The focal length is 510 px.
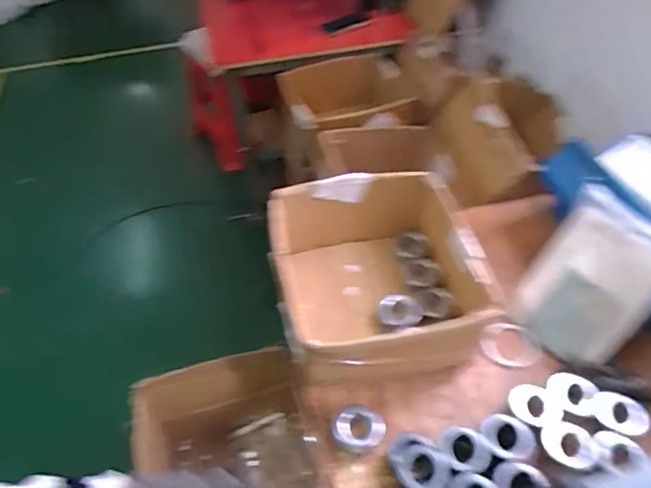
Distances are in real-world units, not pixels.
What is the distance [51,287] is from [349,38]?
154.5 centimetres

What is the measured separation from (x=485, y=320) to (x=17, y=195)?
6.594ft

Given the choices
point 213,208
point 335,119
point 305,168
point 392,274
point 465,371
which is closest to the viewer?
point 465,371

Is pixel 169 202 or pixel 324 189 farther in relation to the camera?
pixel 169 202

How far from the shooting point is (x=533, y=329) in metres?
0.96

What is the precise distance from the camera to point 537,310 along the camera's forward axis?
950 millimetres

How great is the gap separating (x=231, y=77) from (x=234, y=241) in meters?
0.66

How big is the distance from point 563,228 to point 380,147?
1.808ft

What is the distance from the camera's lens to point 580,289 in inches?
35.53

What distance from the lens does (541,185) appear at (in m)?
1.16

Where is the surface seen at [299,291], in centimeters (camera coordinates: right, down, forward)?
(-5.3, 9.6, 102.0)

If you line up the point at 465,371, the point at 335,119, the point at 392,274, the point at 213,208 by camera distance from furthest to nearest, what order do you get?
1. the point at 213,208
2. the point at 335,119
3. the point at 392,274
4. the point at 465,371

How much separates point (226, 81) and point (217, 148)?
0.37 metres

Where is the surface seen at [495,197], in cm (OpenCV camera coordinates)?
(40.0, -11.0, 119.5)

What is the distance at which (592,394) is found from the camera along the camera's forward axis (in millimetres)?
841

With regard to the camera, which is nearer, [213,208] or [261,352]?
[261,352]

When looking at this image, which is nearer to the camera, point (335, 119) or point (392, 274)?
point (392, 274)

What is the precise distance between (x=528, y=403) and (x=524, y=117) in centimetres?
83.9

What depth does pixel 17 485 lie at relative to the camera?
410 mm

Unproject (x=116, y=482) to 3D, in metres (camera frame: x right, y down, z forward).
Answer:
(-0.175, 0.199, 0.425)

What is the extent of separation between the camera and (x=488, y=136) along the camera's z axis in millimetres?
1207

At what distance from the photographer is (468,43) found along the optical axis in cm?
157.4

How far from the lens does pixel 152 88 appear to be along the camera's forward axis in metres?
2.63
